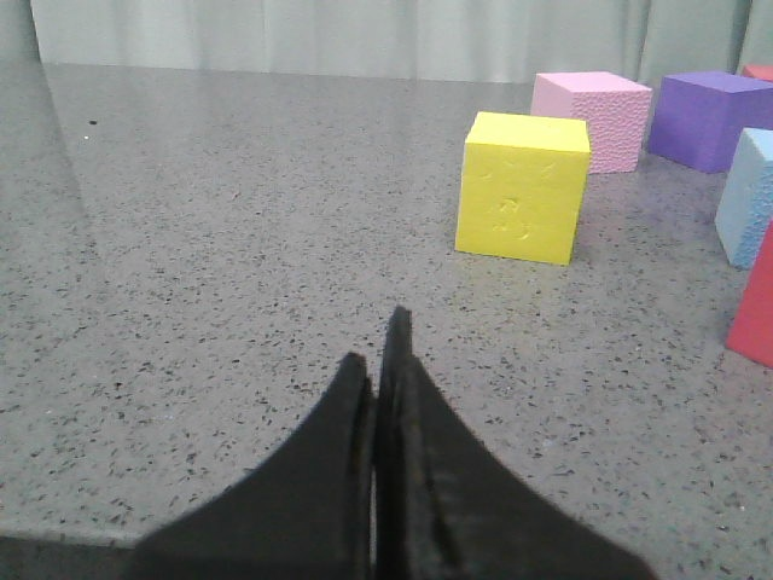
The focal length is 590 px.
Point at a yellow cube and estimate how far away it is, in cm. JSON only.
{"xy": [524, 172], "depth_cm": 29.3}
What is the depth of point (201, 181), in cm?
40.6
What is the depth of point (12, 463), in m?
0.188
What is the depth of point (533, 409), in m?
0.214
